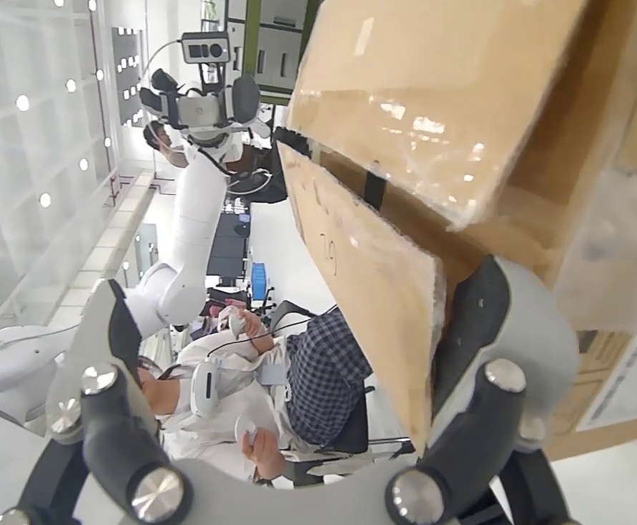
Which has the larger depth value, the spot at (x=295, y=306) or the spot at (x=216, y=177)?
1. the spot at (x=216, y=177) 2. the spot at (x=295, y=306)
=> 2
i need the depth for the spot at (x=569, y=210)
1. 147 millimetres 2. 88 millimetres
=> 2
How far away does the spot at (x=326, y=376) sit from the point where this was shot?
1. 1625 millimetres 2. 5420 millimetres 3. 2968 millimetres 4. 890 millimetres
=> 4
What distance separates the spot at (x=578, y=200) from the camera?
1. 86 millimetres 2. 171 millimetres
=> 1
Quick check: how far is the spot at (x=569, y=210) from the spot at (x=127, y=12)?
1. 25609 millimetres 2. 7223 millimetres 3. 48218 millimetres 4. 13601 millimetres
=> 2
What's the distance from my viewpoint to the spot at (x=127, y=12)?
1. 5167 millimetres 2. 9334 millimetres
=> 1
